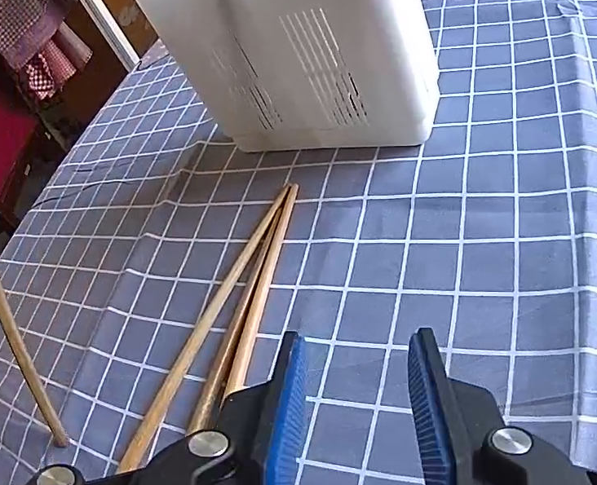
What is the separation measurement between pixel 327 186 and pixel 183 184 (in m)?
0.11

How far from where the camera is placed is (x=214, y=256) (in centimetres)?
28.5

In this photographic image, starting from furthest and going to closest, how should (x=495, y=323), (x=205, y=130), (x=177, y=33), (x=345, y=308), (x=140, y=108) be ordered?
(x=140, y=108)
(x=205, y=130)
(x=177, y=33)
(x=345, y=308)
(x=495, y=323)

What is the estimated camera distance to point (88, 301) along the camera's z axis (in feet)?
1.02

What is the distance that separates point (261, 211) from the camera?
0.29 meters

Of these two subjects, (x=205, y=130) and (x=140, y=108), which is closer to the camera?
(x=205, y=130)

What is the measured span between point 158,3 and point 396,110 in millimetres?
140

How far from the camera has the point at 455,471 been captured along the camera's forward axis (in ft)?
0.24

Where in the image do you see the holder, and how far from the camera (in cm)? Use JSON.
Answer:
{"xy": [290, 15], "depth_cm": 22.0}

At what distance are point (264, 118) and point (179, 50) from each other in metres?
0.07

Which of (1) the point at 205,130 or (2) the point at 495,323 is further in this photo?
(1) the point at 205,130

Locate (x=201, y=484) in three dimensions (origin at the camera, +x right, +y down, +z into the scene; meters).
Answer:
(-0.016, 0.039, 0.073)

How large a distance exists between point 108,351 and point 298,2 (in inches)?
8.41

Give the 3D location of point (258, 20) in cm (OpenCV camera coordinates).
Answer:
(-2.2, -10.8, 22.9)

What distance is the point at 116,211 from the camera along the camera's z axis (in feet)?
1.17

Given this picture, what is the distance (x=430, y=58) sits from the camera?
0.848 ft

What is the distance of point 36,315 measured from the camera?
1.073 ft

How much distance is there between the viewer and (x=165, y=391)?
0.775 ft
